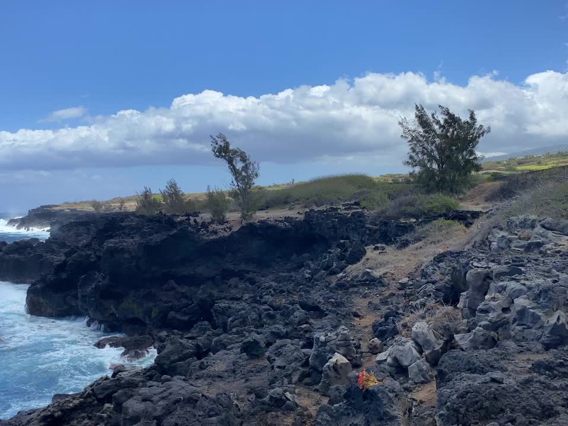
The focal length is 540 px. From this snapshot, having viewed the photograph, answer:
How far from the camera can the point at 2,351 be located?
63.2 ft

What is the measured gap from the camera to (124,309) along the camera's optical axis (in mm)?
21150

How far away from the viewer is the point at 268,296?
52.8 ft

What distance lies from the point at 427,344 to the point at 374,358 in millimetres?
1346

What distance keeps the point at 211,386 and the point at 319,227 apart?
51.8 ft

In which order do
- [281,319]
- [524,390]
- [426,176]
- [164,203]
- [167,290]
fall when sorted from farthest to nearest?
[164,203]
[426,176]
[167,290]
[281,319]
[524,390]

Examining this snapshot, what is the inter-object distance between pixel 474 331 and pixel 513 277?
169 centimetres

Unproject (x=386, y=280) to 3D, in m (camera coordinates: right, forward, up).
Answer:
(2.88, 15.17, -1.90)

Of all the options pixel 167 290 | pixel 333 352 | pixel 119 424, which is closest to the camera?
pixel 119 424

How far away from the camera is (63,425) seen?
7629 mm

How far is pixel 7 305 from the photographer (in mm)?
27182

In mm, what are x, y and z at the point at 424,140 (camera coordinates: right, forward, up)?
(8072, 31043, 4159)

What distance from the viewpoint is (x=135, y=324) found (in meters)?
20.9

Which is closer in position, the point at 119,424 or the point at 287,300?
the point at 119,424

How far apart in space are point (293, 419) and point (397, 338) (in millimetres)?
2786

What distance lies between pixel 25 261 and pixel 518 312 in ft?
105

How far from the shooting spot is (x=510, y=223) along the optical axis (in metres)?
14.3

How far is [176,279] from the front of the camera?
22.9 m

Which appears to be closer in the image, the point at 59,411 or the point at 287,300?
the point at 59,411

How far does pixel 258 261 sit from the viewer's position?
79.8 feet

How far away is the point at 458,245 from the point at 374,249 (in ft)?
13.2

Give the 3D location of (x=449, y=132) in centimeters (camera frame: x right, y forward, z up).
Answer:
(939, 3067, 455)

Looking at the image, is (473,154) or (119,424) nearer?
(119,424)
